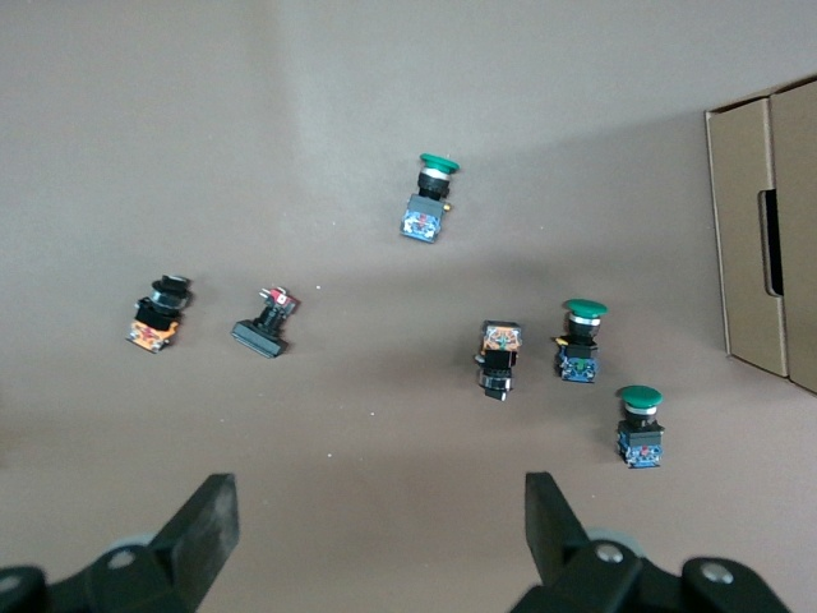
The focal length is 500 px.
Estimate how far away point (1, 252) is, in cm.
50.3
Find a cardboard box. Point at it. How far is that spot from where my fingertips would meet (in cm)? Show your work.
Where the fingertips would meet: pixel (379, 488), depth ≈ 16.4 cm
Cardboard box: pixel (764, 133), depth ≈ 38.7 cm
Ahead = object depth − fingertip depth = 38.7 − 16.4 = 22.3 cm
Right of the fingertips ≈ 28.9 cm
Down from the fingertips ≈ -19.8 cm
Distance = √(ahead² + right² + down²) = √(22.3² + 28.9² + (-19.8)²) = 41.5 cm
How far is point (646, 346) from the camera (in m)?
0.501
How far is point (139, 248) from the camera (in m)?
0.499
